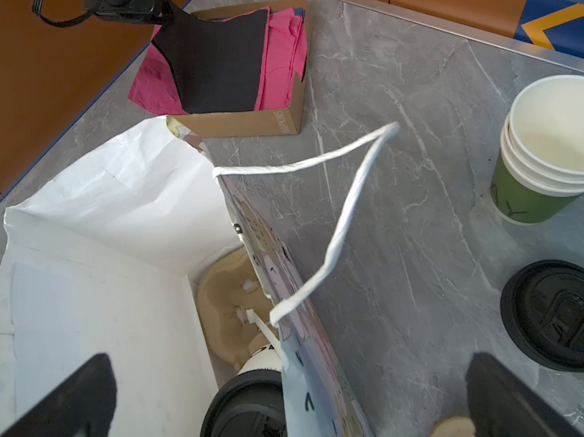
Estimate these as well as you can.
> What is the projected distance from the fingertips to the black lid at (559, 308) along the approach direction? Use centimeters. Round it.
In the pointing direction, the distance still to close between the jaws and the black lid at (559, 308) is 17cm.
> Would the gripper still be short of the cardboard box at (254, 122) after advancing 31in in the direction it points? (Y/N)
N.
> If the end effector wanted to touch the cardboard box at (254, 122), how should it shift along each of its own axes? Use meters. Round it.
Using the gripper's own axes, the move from the fingertips to the cardboard box at (254, 122) is 0.06m left, 0.08m down and 0.41m forward.
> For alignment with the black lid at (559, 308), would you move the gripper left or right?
In this image, the black lid at (559, 308) sits on the gripper's right.
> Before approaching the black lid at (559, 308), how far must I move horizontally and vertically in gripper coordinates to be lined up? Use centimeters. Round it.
To center the black lid at (559, 308) on the tool axis, the gripper moves 24cm right and 16cm down.
